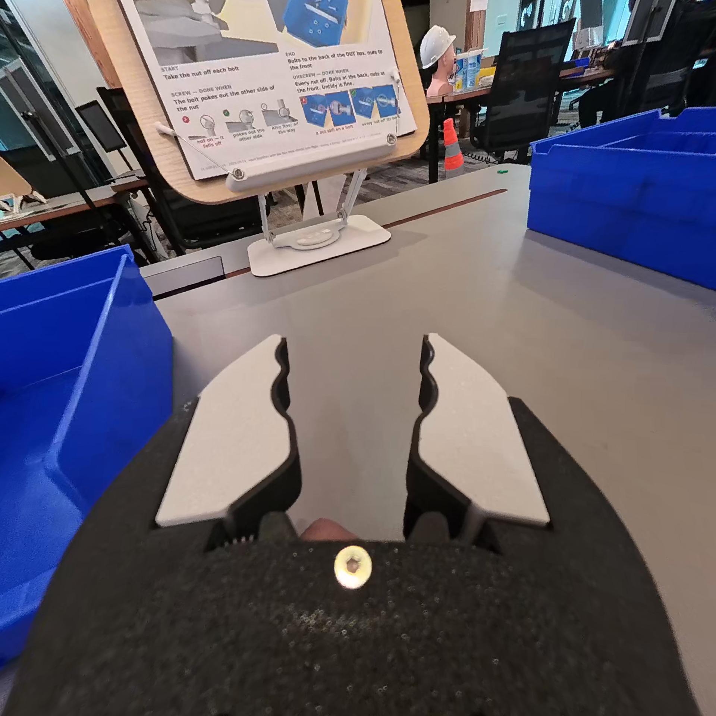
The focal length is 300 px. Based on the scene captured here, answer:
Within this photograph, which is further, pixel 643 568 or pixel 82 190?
pixel 82 190

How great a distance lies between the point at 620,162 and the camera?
0.948 feet

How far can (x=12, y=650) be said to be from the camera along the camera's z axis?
0.434ft

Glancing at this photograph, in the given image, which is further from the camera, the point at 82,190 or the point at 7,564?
the point at 82,190

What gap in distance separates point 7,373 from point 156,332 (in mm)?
170

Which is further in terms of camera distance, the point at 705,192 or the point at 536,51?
the point at 536,51

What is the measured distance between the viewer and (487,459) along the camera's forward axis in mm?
71

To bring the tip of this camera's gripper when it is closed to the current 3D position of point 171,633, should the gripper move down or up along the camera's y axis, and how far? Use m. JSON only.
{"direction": "down", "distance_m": 0.048}

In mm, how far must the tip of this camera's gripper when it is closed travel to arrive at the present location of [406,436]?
96

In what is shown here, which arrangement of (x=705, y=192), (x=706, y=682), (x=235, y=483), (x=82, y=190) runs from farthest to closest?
1. (x=82, y=190)
2. (x=705, y=192)
3. (x=706, y=682)
4. (x=235, y=483)

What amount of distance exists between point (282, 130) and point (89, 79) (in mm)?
6176

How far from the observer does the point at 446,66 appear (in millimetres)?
2239

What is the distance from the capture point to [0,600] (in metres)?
0.121

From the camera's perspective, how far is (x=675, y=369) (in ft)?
0.703

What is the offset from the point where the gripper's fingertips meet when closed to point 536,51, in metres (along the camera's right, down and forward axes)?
(1.178, -2.017, 1.841)

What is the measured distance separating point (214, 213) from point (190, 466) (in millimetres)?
1883

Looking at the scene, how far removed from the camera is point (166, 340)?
0.319 m

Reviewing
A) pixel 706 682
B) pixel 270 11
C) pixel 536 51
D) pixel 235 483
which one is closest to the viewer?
pixel 235 483

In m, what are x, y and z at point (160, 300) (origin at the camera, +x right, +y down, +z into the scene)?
(-0.285, -0.082, 0.432)

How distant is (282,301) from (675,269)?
1.344ft

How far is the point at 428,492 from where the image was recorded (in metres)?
0.071

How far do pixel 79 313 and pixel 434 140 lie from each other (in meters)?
3.043

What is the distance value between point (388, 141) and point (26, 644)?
18.06 inches

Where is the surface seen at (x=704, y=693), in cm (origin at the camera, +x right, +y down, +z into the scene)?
(12.5, 12.2, 10.9)

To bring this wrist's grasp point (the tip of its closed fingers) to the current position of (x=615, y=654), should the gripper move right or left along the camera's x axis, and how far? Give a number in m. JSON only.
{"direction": "right", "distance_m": 0.038}

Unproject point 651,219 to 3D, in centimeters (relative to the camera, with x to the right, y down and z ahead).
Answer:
(28.0, -13.2, 28.7)

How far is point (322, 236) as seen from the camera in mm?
497
